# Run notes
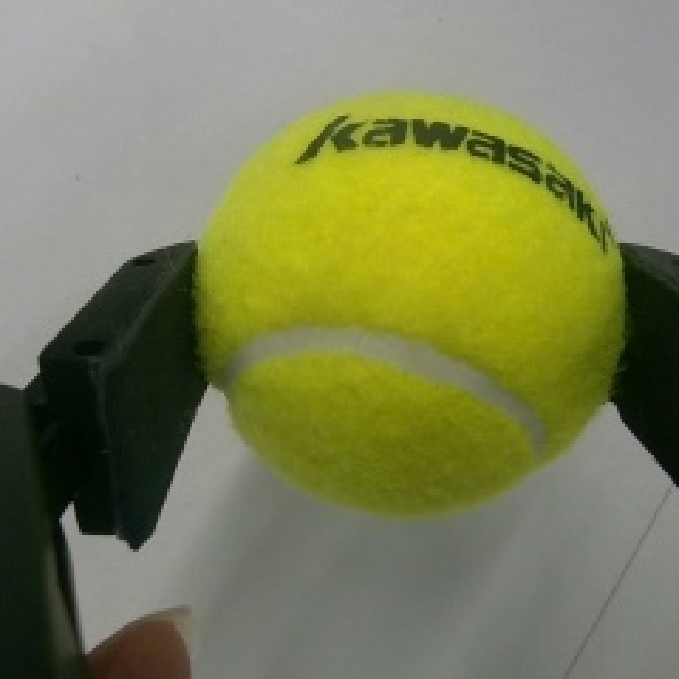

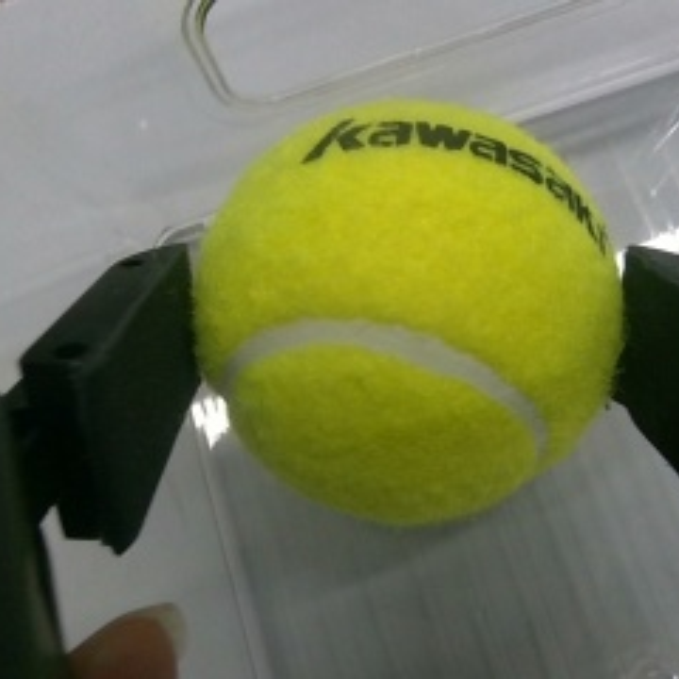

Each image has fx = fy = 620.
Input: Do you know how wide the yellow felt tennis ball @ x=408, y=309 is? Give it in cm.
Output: about 6.5 cm
